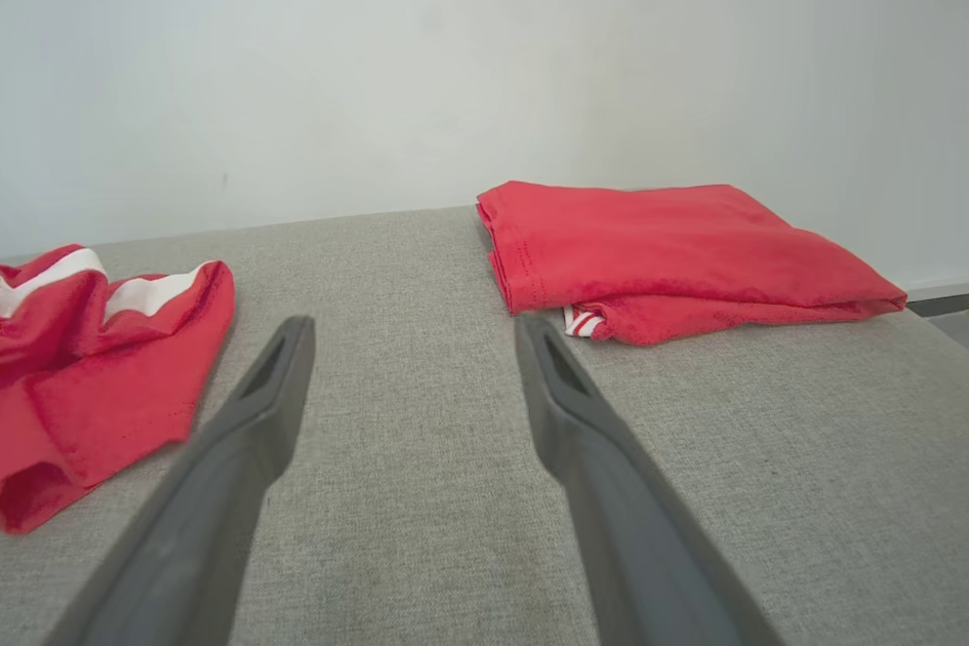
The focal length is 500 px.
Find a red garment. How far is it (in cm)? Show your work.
Pixel: (665, 265)
Endpoints: (490, 261), (871, 268)
Size in pixels = sqrt((871 - 490)^2 + (268 - 261)^2) = 381 px
Actual size: about 21.3 cm
Distance from the camera = focal length * actual size / size in pixels = 500 * 21.3 / 381 = 28.0 cm
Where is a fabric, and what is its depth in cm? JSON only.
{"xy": [876, 475], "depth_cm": 18.8}
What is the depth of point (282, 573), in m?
0.17
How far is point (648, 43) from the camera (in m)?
0.52
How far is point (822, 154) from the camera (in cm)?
60.3
